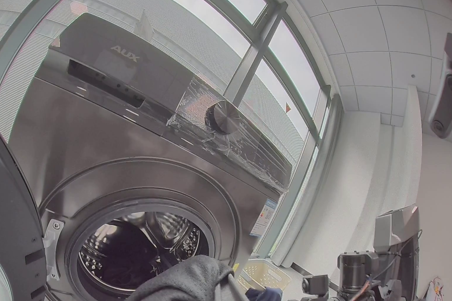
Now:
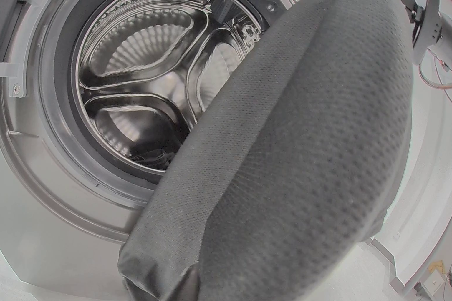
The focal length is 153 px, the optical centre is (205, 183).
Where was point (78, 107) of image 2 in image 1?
[83, 268]
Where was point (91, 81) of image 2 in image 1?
hidden
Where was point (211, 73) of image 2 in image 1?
hidden
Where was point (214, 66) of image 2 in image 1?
hidden
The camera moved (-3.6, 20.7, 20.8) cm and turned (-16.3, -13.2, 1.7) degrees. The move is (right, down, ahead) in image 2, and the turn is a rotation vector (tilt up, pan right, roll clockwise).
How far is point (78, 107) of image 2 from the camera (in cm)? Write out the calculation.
Same point in image 1: (83, 268)
Lens distortion: too large to triangulate
Depth by eye ≈ 14.7 cm
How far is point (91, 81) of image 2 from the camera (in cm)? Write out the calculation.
Same point in image 1: hidden, so can't triangulate
Depth by eye ≈ 29.0 cm
